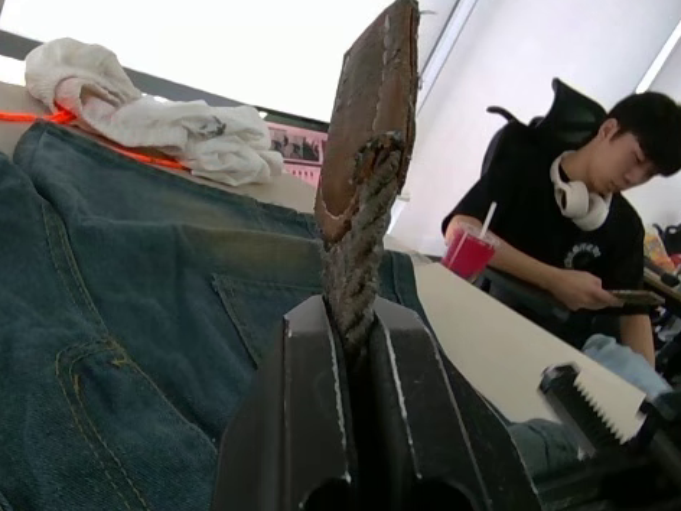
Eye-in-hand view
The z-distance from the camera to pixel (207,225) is 41 cm.
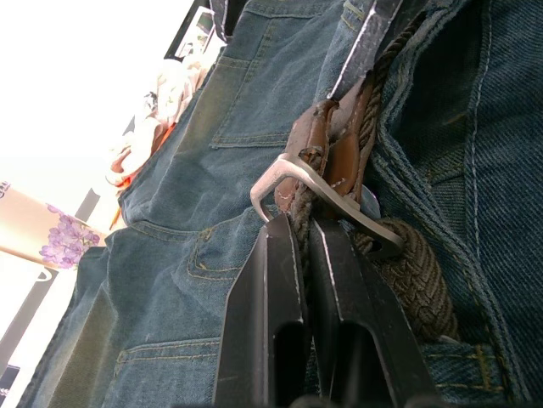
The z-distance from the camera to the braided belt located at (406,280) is 8 cm.
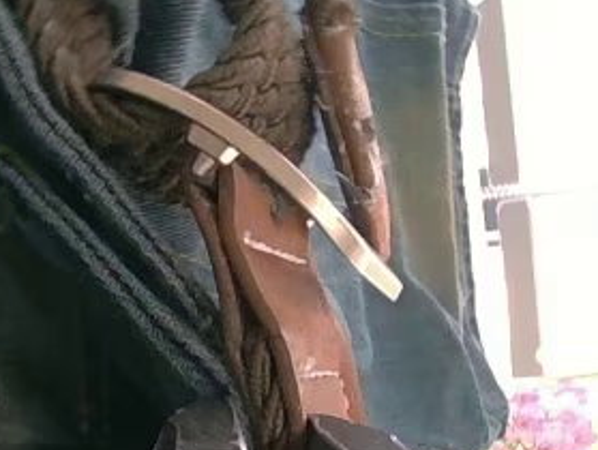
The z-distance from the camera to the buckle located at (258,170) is 11 cm.
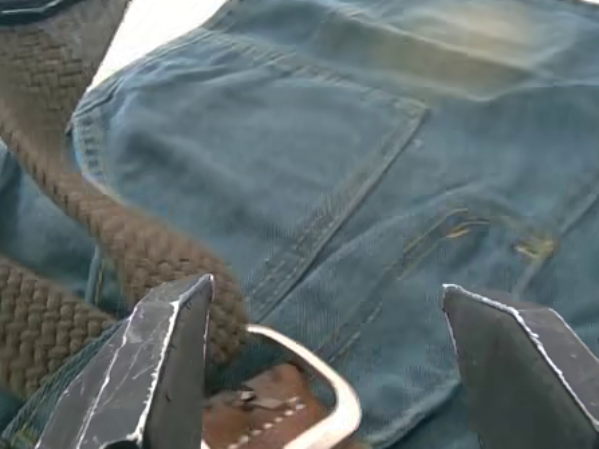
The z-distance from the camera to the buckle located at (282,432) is 13 cm.
